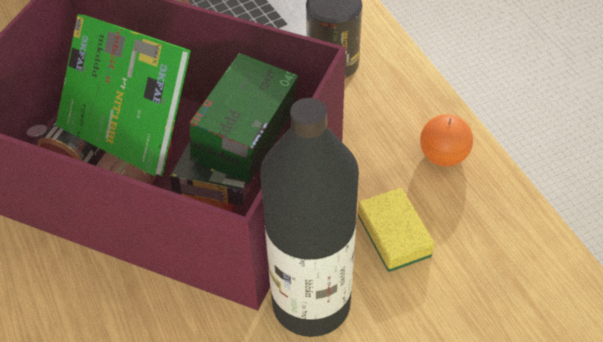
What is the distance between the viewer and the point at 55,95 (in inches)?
42.29

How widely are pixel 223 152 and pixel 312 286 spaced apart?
0.602ft

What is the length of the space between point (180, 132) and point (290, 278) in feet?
1.125

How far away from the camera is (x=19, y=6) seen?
122.9 cm

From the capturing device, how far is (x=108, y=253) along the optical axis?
944 millimetres

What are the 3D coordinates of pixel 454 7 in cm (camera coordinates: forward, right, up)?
(212.2, 40.1, 42.7)

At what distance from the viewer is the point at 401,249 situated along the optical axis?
0.913m

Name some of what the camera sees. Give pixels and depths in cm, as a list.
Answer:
- book (122, 92): 89.0 cm
- can (337, 26): 104.0 cm

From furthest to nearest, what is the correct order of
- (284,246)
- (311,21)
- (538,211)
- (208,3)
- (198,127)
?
(208,3)
(311,21)
(538,211)
(198,127)
(284,246)

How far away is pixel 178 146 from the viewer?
104.7cm

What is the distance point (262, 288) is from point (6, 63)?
0.405m

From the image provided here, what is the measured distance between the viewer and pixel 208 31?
0.979 metres

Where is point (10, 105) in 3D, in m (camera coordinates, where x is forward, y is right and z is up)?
(0.989, -0.355, 0.080)

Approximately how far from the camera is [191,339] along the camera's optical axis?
879 millimetres

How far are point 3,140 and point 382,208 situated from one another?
42.5 centimetres

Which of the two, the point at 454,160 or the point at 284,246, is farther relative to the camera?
the point at 454,160

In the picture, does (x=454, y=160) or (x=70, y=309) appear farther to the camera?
(x=454, y=160)

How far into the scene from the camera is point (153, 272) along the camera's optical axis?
0.933 meters
